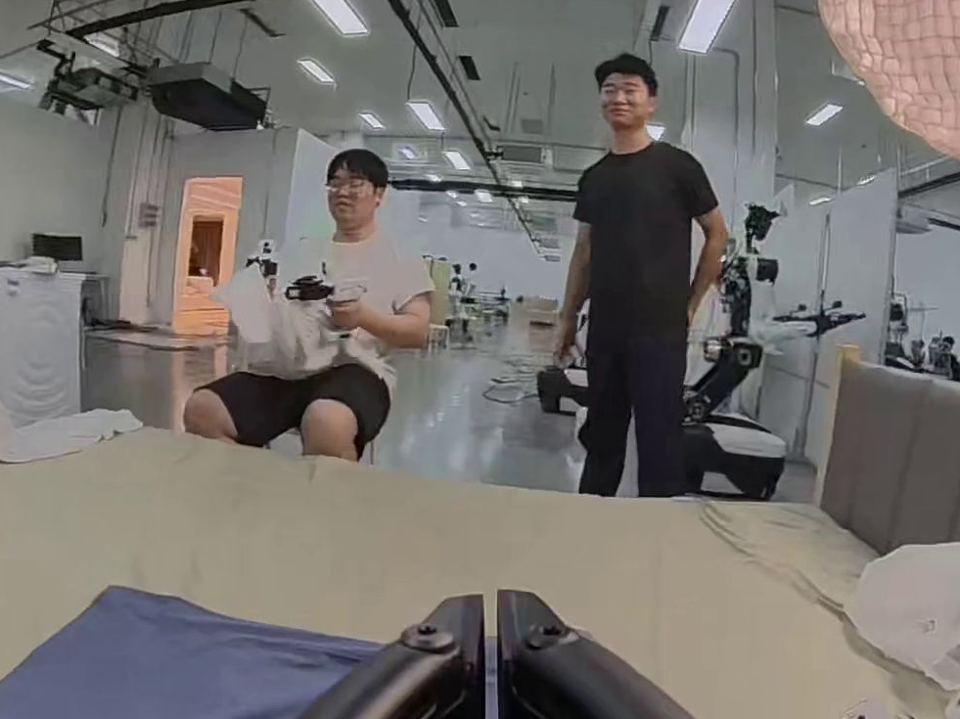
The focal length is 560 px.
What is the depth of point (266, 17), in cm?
641.0
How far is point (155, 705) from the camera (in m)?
0.41
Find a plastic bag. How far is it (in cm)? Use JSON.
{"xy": [932, 609], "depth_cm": 54.8}
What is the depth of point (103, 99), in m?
6.07
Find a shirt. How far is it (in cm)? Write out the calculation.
Location: (638, 202)
Edge pixels: (644, 334), (646, 146)
Span in pixels = sqrt((646 - 644)^2 + (334 - 146)^2) = 188 px
Real span: about 65.9 cm
Distance = focal length * real span / span in pixels = 560 * 65.9 / 188 = 196.3 cm
